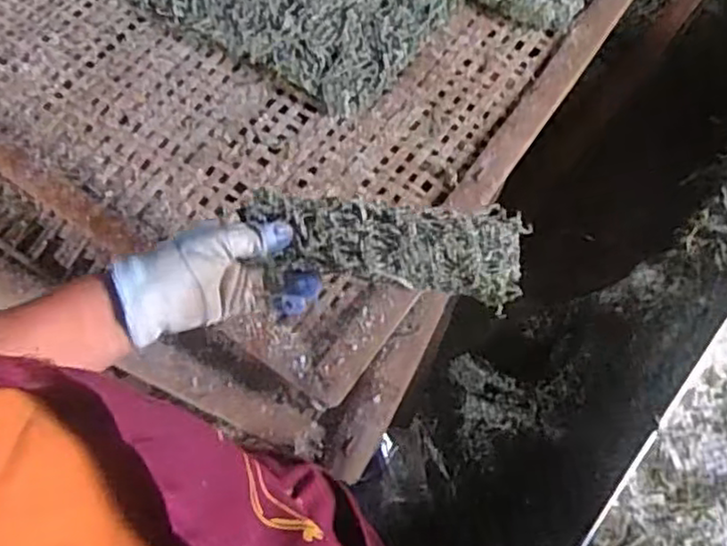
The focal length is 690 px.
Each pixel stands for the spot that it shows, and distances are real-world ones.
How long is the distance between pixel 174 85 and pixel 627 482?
2.116 feet

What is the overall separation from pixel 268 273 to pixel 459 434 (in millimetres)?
902

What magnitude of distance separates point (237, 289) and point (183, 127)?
0.302 metres

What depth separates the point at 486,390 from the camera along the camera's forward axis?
4.441ft

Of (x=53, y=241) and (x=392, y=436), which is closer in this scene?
(x=53, y=241)

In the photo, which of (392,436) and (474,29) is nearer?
(474,29)

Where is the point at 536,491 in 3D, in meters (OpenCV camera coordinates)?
(0.324, 0.406, 1.273)

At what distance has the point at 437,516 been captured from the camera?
50.66 inches

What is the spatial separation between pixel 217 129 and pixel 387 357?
326 millimetres

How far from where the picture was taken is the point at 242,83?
0.810m

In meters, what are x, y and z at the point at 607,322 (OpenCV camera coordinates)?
(0.534, 0.109, 1.482)

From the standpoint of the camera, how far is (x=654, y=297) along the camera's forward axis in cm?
153.2

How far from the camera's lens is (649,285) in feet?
5.086

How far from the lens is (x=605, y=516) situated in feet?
1.714

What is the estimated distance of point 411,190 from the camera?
0.716 m

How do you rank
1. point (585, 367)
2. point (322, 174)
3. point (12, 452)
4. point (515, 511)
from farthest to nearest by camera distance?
point (585, 367) → point (515, 511) → point (322, 174) → point (12, 452)

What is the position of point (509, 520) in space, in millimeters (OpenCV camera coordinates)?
(268, 454, 1256)

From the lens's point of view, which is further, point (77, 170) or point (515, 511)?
point (515, 511)

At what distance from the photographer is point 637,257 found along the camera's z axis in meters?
0.835

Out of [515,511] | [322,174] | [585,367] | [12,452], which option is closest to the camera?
[12,452]

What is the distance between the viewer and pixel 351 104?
2.511 ft

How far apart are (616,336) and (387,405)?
0.968m

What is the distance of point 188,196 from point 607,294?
1.082 m
